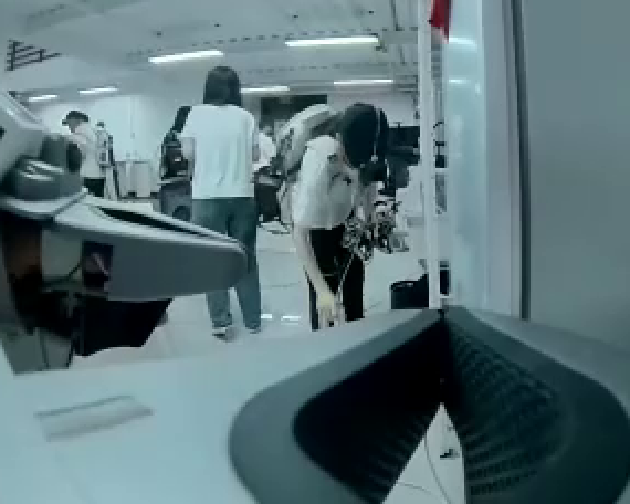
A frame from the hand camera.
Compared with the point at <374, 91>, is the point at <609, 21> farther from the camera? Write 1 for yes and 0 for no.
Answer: 0
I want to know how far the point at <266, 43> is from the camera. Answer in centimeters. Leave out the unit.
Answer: 392.2
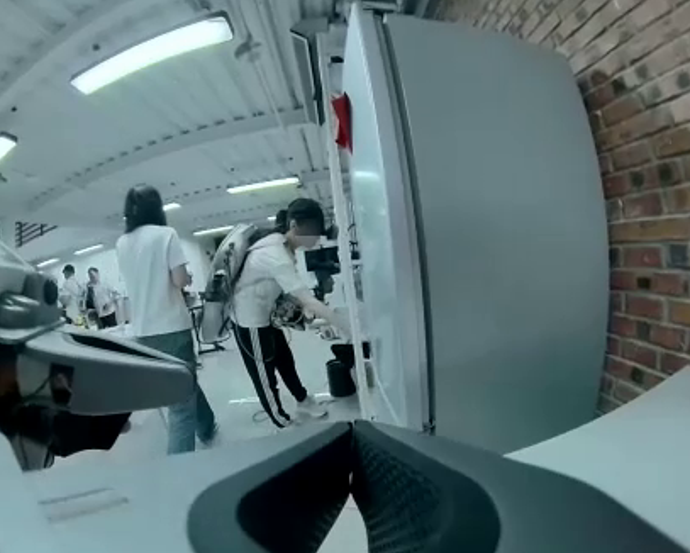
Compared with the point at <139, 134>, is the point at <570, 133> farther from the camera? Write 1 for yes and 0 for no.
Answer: 0
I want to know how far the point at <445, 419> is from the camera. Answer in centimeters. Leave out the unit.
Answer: 41.8
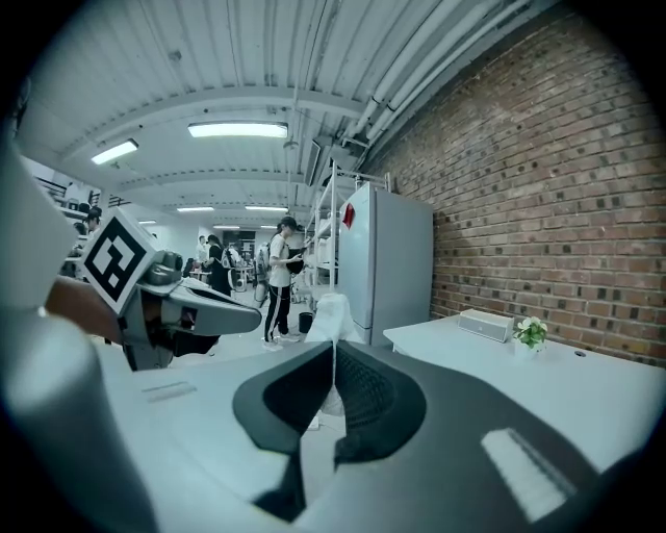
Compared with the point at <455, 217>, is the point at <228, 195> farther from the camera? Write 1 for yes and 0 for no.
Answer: 1
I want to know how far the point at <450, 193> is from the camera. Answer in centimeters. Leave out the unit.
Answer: 88.4
